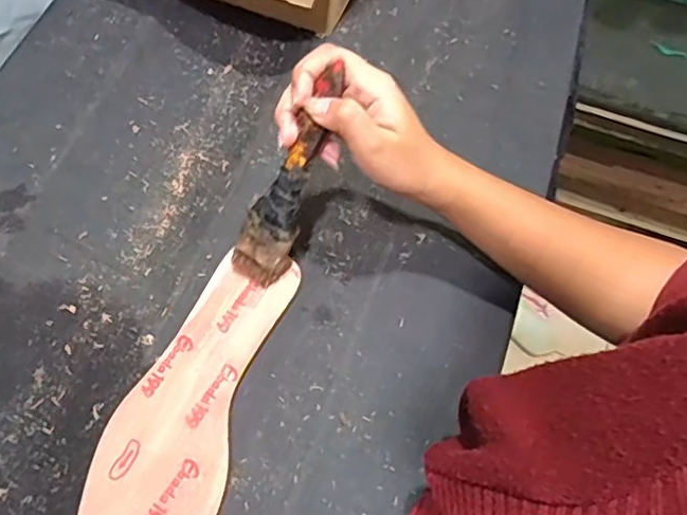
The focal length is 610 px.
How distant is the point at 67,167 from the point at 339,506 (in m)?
0.329

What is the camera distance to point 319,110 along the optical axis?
35.5 cm

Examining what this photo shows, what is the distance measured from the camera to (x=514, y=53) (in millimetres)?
565

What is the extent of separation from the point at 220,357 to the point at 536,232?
0.717ft

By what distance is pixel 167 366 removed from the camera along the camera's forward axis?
1.313 ft

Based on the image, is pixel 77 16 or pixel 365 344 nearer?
pixel 365 344

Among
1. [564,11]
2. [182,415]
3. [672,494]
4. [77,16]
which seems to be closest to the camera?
[672,494]

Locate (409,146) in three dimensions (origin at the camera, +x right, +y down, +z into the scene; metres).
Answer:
(0.037, -0.066, 0.372)

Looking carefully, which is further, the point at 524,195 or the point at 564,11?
the point at 564,11

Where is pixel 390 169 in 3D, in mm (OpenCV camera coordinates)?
(25, -52, 367)

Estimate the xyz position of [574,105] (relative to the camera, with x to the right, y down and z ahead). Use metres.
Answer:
(0.319, -0.216, 0.926)

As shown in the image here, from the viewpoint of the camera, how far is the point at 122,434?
0.379 m

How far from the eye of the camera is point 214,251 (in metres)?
0.450

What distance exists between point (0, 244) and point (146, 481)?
0.211 meters

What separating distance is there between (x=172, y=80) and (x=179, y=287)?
8.35 inches

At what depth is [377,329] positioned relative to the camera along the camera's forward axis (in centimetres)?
44.0

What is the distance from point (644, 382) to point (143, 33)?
1.595 feet

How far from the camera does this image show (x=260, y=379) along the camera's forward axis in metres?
0.413

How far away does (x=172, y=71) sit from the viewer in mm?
544

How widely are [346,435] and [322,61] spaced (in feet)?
0.768

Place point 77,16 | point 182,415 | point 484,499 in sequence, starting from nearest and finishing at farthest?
point 484,499 → point 182,415 → point 77,16

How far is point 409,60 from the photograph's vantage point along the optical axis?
1.816 feet
